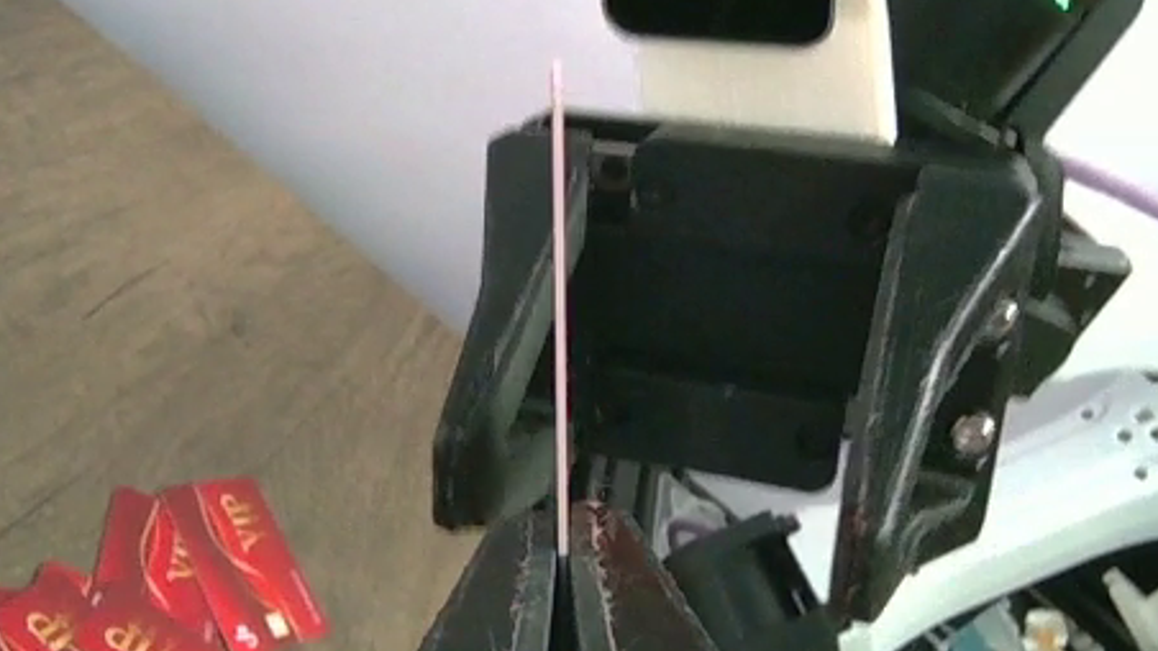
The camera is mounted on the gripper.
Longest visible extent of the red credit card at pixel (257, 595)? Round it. Estimated 8 centimeters.
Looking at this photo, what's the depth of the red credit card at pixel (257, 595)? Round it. It's roughly 44 centimeters from the lens.
